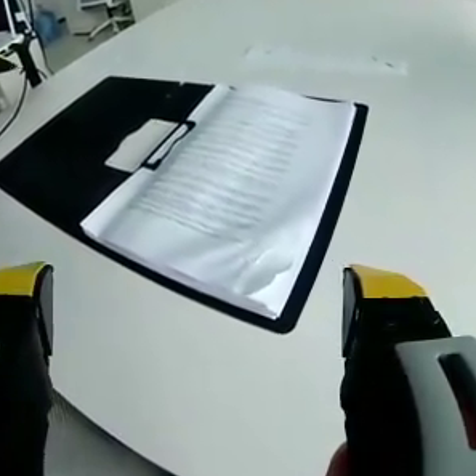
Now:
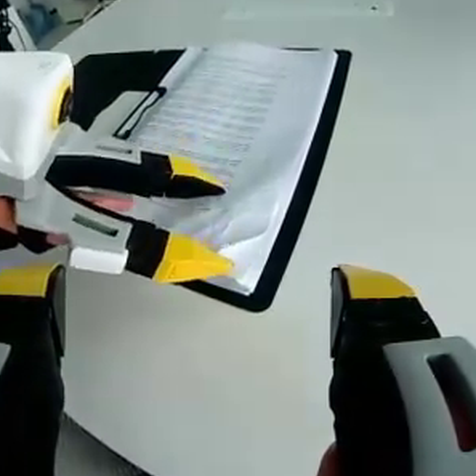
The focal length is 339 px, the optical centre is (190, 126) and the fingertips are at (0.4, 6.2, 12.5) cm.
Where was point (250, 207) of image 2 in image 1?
[278, 241]
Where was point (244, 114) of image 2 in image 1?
[271, 155]
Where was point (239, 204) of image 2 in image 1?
[269, 237]
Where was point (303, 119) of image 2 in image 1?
[325, 165]
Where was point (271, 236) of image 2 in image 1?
[296, 269]
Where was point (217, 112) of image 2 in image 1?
[246, 151]
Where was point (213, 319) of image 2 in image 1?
[238, 338]
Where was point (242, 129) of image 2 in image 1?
[270, 169]
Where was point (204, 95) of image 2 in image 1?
[233, 133]
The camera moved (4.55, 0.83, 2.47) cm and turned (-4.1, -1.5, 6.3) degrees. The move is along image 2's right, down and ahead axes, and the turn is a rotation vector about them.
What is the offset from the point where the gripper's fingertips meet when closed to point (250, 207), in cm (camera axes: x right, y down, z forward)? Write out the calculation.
Same point in image 1: (278, 241)
Lens distortion: too large to triangulate
Depth ≈ 24.3 cm
Right of the camera ≈ 4.4 cm
Down from the camera ≈ 6.0 cm
From the fingertips = (right, down, depth) − fingertips = (4.4, 6.0, 24.3) − (0.4, 6.2, 12.5) = (4.0, -0.2, 11.8) cm
If I closed now, would that point be between the fingertips? no
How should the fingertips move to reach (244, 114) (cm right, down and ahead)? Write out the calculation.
Same point in image 1: (271, 155)
Lens distortion: small
With the camera's turn undone = (271, 155) rotated by (4.1, 1.5, -6.3) degrees = (282, 121)
Parallax in x = 282 − 244 = 38 px
Pixels from centre = 282 − 190 = 92 px
Depth = (focal length × move right − pixels from centre × move ahead) ÷ parallax = (339 × 4.55 − 92 × 2.47) ÷ 38 = (1542.45 − 227.24) ÷ 38 = 1315.21 ÷ 38 = 34.6 cm
Right of the camera = (x − centre x) × depth ÷ focal length = (244 − 190) × 34.6 ÷ 339 = 5.5 cm
Down from the camera = (y − centre y) × depth ÷ focal length = (114 − 126) × 34.6 ÷ 339 = -1.2 cm
From the fingertips = (right, down, depth) − fingertips = (5.5, -1.2, 34.6) − (0.4, 6.2, 12.5) = (5.1, -7.4, 22.1) cm
If I closed now, would that point be between the fingertips? no
